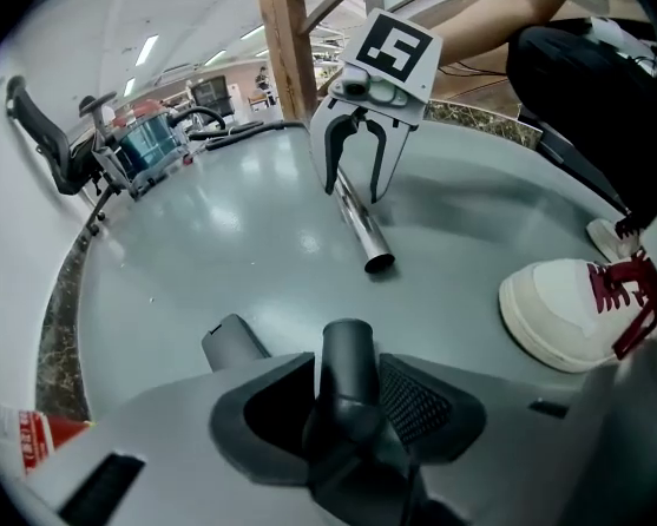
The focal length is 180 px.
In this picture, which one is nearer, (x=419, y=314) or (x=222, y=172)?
(x=419, y=314)

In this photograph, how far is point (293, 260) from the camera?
0.689 ft

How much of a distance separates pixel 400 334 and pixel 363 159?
1.237ft

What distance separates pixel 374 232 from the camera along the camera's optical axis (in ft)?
0.618

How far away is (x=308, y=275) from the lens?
0.192m

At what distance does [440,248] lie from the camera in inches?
7.33

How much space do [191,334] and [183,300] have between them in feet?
0.188

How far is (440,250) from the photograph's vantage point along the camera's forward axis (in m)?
0.184

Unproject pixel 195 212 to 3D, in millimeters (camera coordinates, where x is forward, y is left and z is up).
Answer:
(352, 303, 114)

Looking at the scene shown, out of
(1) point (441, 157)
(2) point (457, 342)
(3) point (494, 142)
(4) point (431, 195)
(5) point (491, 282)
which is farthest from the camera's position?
(3) point (494, 142)

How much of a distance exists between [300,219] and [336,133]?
12.5 cm

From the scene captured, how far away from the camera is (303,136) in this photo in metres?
0.607

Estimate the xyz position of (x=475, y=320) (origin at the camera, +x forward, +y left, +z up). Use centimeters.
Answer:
(12.9, -13.7, -5.4)

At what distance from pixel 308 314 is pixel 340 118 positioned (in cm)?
21.2

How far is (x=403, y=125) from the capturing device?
0.511ft

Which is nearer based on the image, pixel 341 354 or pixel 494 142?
pixel 341 354

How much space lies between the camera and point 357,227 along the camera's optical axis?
201 millimetres

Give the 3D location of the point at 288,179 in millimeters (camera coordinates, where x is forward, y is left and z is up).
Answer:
(354, 86, 174)

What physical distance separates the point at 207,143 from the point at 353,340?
1.395 m

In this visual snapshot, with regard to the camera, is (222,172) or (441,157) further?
(222,172)

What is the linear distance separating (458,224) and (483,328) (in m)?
0.146

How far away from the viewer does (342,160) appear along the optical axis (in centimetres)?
37.9

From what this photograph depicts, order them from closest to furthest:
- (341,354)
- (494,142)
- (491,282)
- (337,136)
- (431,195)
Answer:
(341,354) < (491,282) < (337,136) < (431,195) < (494,142)
